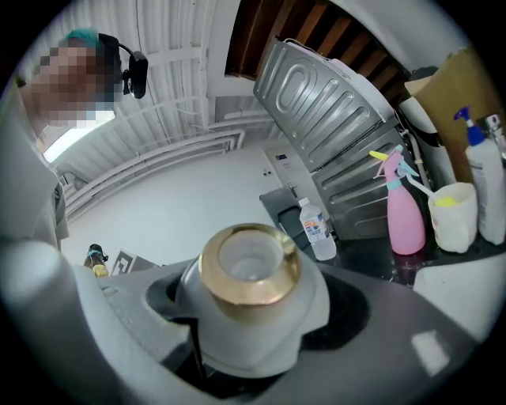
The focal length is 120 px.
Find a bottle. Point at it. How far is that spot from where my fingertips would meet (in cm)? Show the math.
Where the fingertips would meet: pixel (246, 257), depth ≈ 10.7 cm
Bottle: pixel (313, 222), depth ≈ 33.0 cm
Forward = object depth - fingertip depth = 33.0 - 10.7 = 22.3 cm
Right of the fingertips ≈ 18.3 cm
Down from the fingertips ≈ 0.9 cm
Straight-line distance = √(forward² + right² + down²) = √(22.3² + 18.3² + 0.9²) = 28.9 cm
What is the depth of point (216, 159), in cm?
221.0
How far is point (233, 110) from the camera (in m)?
1.787
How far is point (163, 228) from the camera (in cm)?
160.4
